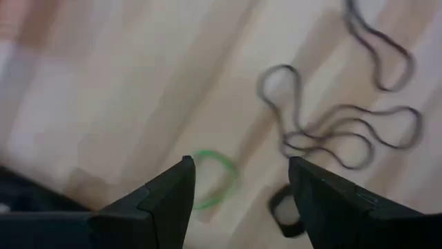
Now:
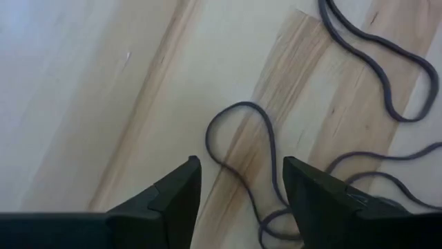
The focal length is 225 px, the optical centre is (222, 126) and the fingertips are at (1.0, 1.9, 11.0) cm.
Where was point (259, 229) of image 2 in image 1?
[280, 142]
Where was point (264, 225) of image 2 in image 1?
[284, 140]
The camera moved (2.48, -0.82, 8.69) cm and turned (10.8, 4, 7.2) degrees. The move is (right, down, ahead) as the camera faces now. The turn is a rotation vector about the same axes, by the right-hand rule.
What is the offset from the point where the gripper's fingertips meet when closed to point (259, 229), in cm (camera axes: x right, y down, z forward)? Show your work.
Same point in image 1: (280, 142)
Lens distortion: small
Without the rotation = (280, 142) rotated by (-10.8, -4, -7.2) degrees = (269, 178)
Parallax in y = 178 - 229 = -51 px
Pixels from centre = 178 - 126 = 52 px
Depth = (focal length * move down - pixels from centre * move ahead) / parallax = (225 * (-0.82) - 52 * 8.69) / (-51) = (-184.5 - 451.88) / (-51) = -636.38 / (-51) = 12.5 cm
Right of the camera = (x - centre x) * depth / focal length = (259 - 222) * 12.5 / 225 = 2.1 cm
Down from the camera = (y - centre y) * depth / focal length = (229 - 126) * 12.5 / 225 = 5.7 cm
From the fingertips = (right, down, depth) - fingertips = (2.1, 5.7, 12.5) - (1.0, 1.9, 11.0) = (1.1, 3.8, 1.5) cm
Would the fingertips close on that exact spot? no
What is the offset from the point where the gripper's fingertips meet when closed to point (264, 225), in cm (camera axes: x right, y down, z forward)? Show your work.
Same point in image 1: (284, 140)
Lens distortion: small
Without the rotation = (284, 140) rotated by (-10.8, -4, -7.2) degrees = (273, 176)
Parallax in y = 176 - 225 = -49 px
Pixels from centre = 176 - 126 = 50 px
Depth = (focal length * move down - pixels from centre * move ahead) / parallax = (225 * (-0.82) - 50 * 8.69) / (-49) = (-184.5 - 434.5) / (-49) = -619 / (-49) = 12.6 cm
Right of the camera = (x - centre x) * depth / focal length = (264 - 222) * 12.6 / 225 = 2.4 cm
Down from the camera = (y - centre y) * depth / focal length = (225 - 126) * 12.6 / 225 = 5.5 cm
From the fingertips = (right, down, depth) - fingertips = (2.4, 5.5, 12.6) - (1.0, 1.9, 11.0) = (1.4, 3.6, 1.6) cm
Would the fingertips close on that exact spot? no
